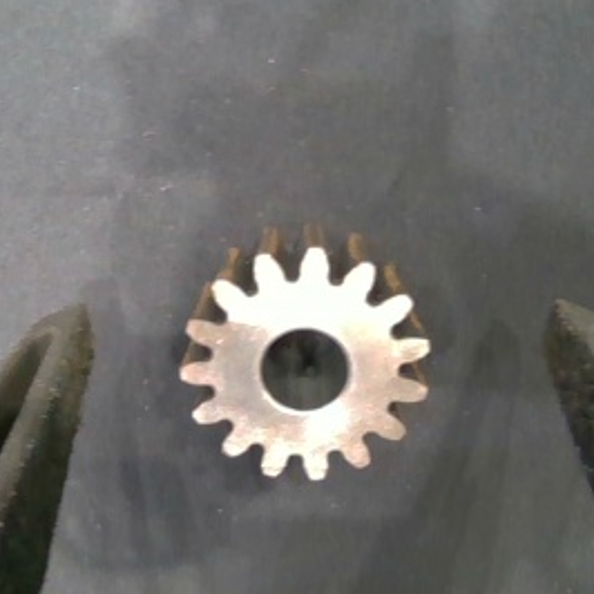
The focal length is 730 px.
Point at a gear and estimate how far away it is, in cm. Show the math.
Pixel: (318, 309)
Edge pixels: (207, 349), (417, 360)
Apparent size = √((417 − 207)² + (360 − 349)²) = 210 px
Real size ≈ 3.5 cm
Depth = focal length × real size ÷ apparent size = 730 × 3.5 ÷ 210 = 12.2 cm
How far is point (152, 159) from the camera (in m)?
0.14
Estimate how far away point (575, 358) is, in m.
0.11
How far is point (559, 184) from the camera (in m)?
0.13
